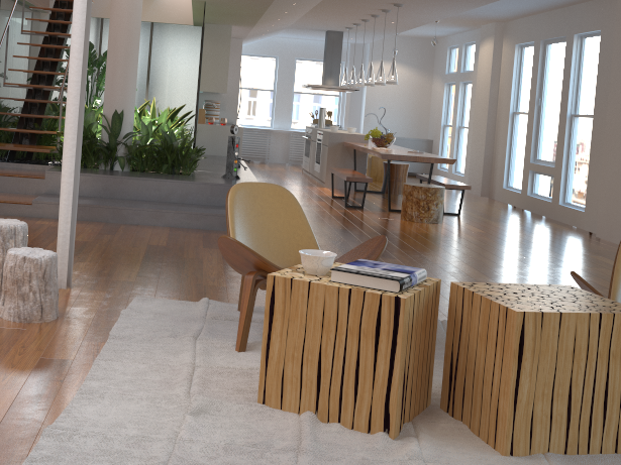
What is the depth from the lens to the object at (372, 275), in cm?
347.4
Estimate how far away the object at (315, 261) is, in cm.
354.5
